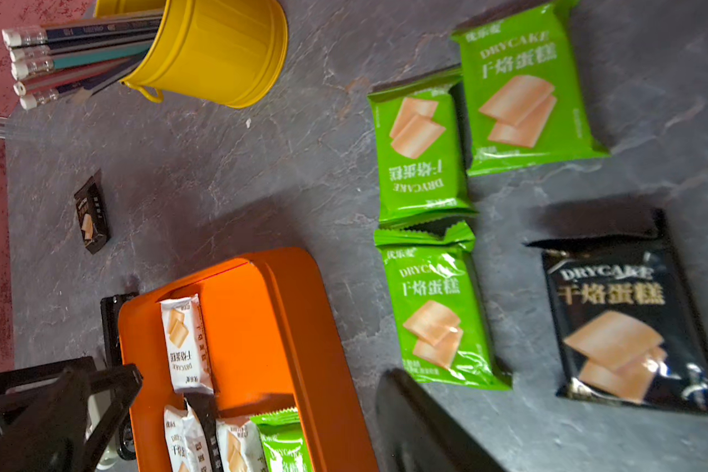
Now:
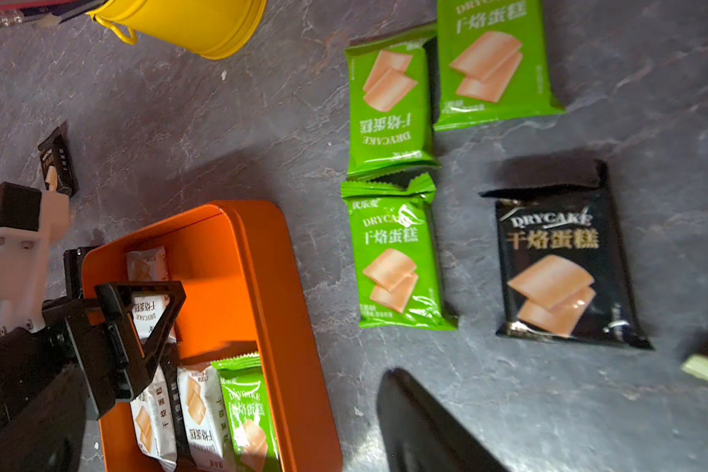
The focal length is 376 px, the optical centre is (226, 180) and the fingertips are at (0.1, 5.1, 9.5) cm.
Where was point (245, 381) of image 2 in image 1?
[286, 439]
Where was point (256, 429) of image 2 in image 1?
out of view
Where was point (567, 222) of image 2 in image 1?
[625, 276]
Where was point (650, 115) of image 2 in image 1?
out of view
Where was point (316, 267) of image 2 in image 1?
[353, 317]
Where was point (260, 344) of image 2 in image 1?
[298, 398]
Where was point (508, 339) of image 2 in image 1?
[571, 401]
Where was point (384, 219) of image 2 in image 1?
[422, 269]
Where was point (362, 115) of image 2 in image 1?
[390, 162]
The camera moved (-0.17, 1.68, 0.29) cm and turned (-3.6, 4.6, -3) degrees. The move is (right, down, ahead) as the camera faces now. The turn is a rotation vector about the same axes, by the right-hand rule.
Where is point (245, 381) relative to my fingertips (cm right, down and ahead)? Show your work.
Match in image 1: (286, 439)
Lens distortion: small, but non-square pixels can throw off triangulation
Depth by eye: about 27.1 cm
Right of the camera: about 1.4 cm
Down from the camera: about 13.6 cm
Offset = (right, down, depth) - fingertips = (1.4, 13.6, 27.1) - (0.1, 5.1, 9.5) = (1.3, 8.5, 17.6) cm
Would closing now pinch that exact spot? no
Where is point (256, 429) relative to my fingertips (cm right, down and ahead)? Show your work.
Match in image 1: out of view, so can't triangulate
Depth by eye: about 26.4 cm
Right of the camera: about 2.1 cm
Down from the camera: about 16.4 cm
Offset = (right, down, depth) - fingertips = (2.1, 16.4, 26.4) - (0.1, 5.1, 9.5) = (2.0, 11.3, 16.9) cm
Would closing now pinch that exact spot? no
